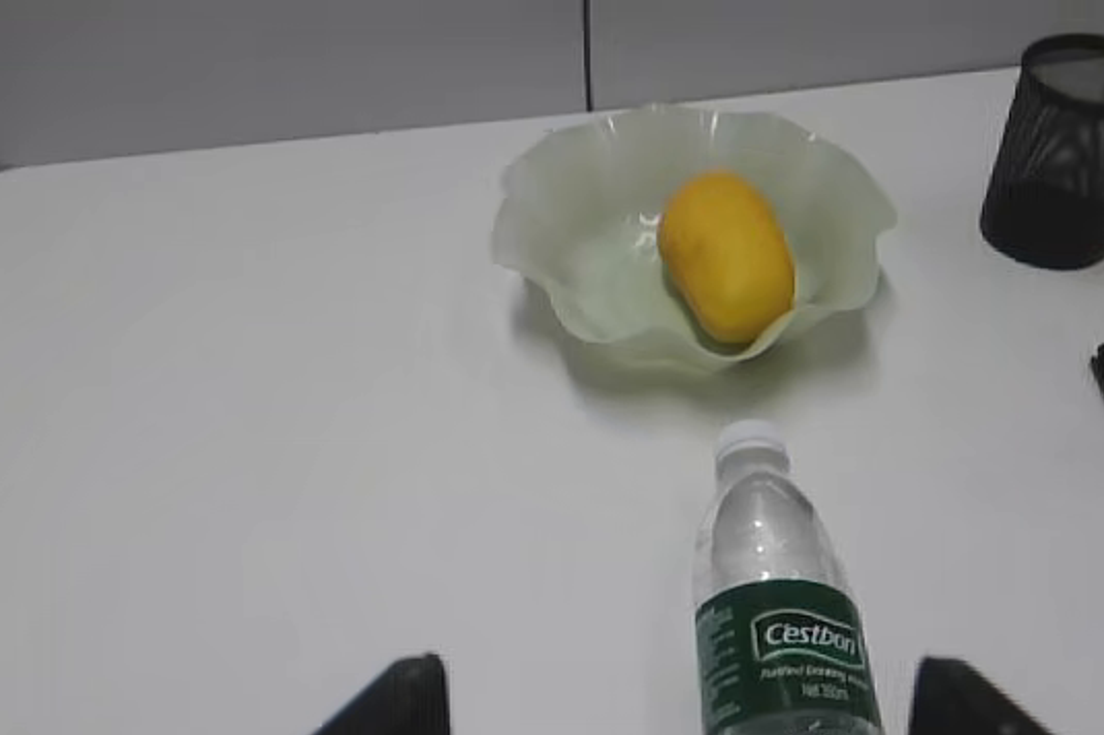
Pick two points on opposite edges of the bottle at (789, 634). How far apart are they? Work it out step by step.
True size ≈ 5.8 cm
Opposite edges: (698, 646), (858, 626)
Apparent size = sqrt((858 - 698)^2 + (646 - 626)^2) = 161 px
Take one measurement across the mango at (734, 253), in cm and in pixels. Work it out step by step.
True size ≈ 6.3 cm
Opposite edges: (675, 286), (781, 228)
Apparent size = sqrt((781 - 675)^2 + (286 - 228)^2) = 121 px
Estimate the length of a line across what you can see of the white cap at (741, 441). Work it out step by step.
True size ≈ 2.8 cm
Opposite edges: (716, 442), (782, 440)
Apparent size = sqrt((782 - 716)^2 + (442 - 440)^2) = 66 px
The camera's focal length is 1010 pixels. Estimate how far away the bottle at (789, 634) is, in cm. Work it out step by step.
Depth = focal length * true size / apparent size = 1010 * 5.8 / 161 = 36.4 cm
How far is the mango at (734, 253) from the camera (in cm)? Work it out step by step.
Depth = focal length * true size / apparent size = 1010 * 6.3 / 121 = 52.6 cm
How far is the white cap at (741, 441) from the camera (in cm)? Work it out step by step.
Depth = focal length * true size / apparent size = 1010 * 2.8 / 66 = 42.8 cm
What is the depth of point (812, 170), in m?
0.565
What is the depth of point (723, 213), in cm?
52.6
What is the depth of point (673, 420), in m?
0.498
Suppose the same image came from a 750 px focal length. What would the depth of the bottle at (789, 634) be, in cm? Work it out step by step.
Depth = focal length * true size / apparent size = 750 * 5.8 / 161 = 27.0 cm
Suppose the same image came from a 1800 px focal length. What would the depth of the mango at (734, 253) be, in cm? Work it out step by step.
Depth = focal length * true size / apparent size = 1800 * 6.3 / 121 = 93.7 cm
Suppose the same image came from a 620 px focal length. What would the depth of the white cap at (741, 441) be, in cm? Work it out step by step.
Depth = focal length * true size / apparent size = 620 * 2.8 / 66 = 26.3 cm
